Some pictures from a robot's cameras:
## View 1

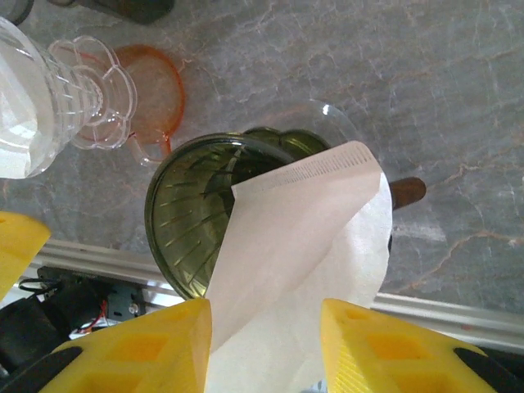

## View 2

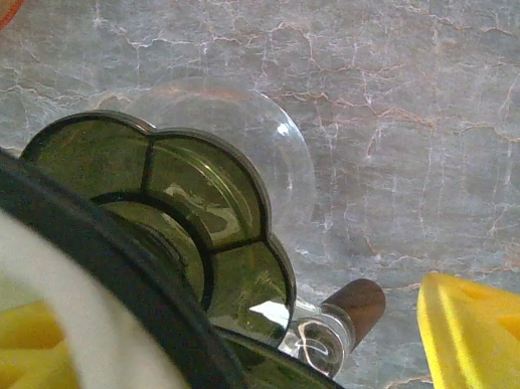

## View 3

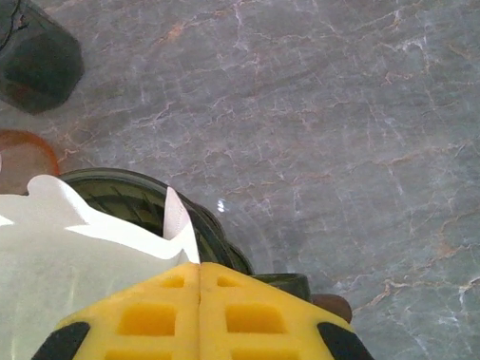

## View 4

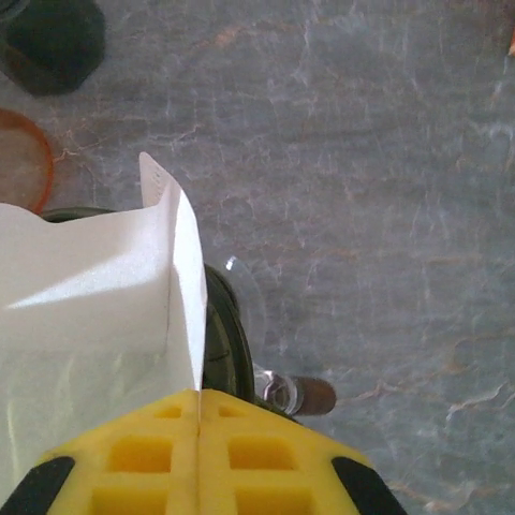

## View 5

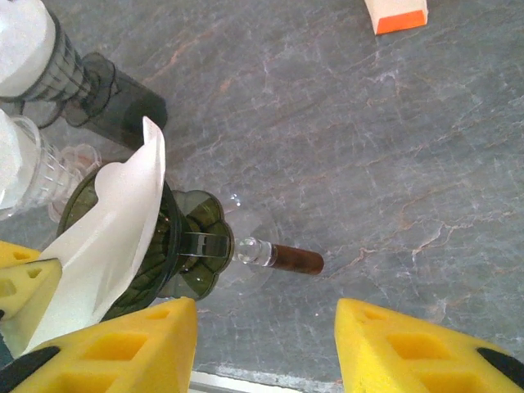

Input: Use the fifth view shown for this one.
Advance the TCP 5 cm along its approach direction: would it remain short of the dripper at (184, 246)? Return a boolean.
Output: True
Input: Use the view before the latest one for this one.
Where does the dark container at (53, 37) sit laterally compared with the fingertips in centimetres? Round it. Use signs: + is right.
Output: -10
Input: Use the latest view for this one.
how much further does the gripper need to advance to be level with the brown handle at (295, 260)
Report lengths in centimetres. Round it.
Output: 16
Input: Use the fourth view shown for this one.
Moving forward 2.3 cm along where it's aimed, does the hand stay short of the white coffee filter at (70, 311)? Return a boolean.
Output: True
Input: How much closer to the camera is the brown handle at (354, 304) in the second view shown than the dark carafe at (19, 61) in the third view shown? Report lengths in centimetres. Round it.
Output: 13
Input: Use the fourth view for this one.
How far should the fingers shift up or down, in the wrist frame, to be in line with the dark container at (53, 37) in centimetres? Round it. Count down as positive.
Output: -8
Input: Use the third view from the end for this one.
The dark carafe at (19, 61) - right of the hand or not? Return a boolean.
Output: False
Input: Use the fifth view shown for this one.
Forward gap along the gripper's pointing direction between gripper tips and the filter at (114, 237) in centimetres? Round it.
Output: 7
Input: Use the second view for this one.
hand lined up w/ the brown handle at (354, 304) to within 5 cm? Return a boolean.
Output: False
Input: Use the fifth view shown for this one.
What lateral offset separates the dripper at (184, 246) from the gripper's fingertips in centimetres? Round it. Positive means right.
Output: -5
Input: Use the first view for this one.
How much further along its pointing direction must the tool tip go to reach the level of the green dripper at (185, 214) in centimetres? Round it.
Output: 9
